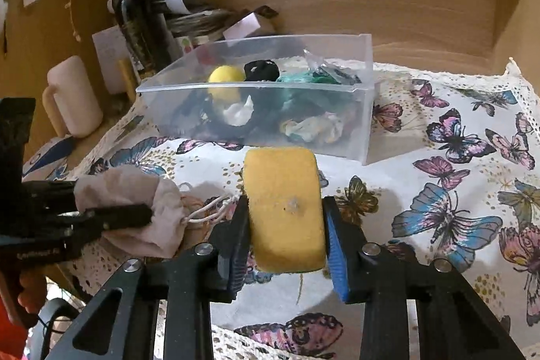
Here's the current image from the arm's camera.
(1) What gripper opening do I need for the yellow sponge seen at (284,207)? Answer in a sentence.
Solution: The physical width of the yellow sponge seen at (284,207) comes out to 3.3 cm.
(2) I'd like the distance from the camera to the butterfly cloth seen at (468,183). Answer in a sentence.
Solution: Relative to the camera, the butterfly cloth seen at (468,183) sits at a depth of 15.3 cm.
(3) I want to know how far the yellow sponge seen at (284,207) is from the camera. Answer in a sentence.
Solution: From the lens, the yellow sponge seen at (284,207) is about 10.2 cm away.
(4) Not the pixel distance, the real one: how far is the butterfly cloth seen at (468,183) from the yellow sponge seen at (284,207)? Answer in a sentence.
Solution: Between the butterfly cloth seen at (468,183) and the yellow sponge seen at (284,207), the distance is 15.7 cm.
